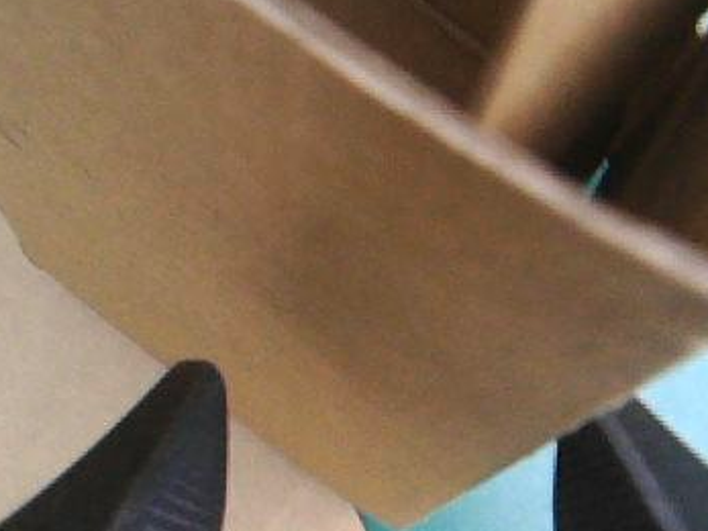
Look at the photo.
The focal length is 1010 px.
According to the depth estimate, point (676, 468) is 96 mm from the camera.
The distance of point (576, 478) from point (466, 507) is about 130 mm.
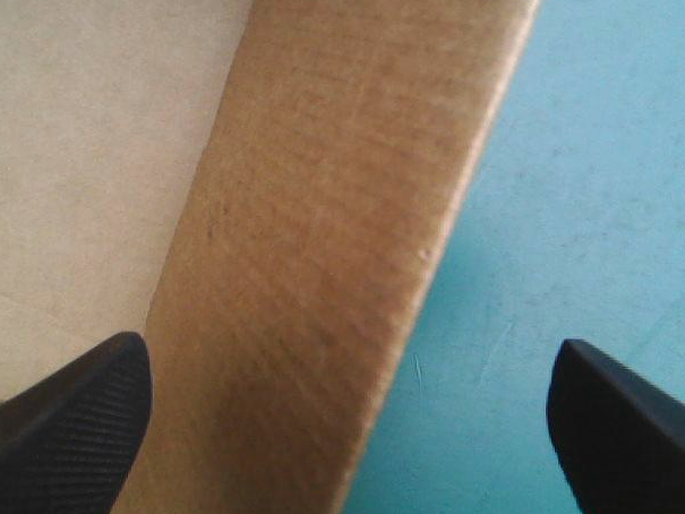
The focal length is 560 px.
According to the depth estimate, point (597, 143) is 191 mm from the camera.
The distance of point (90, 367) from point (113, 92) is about 126 mm.
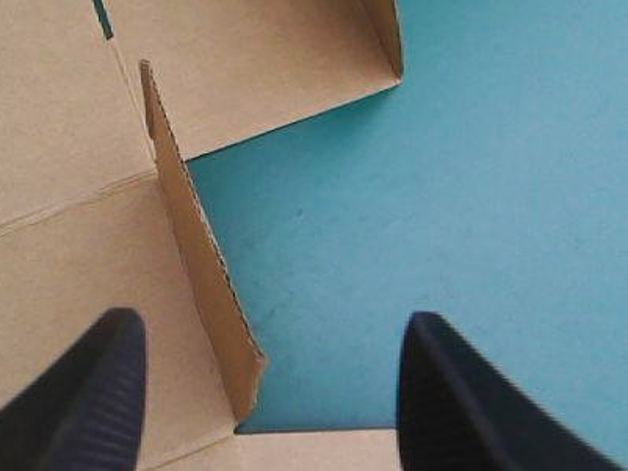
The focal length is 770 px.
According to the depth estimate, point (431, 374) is 105 mm from the camera.
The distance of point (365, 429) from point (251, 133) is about 117 mm.
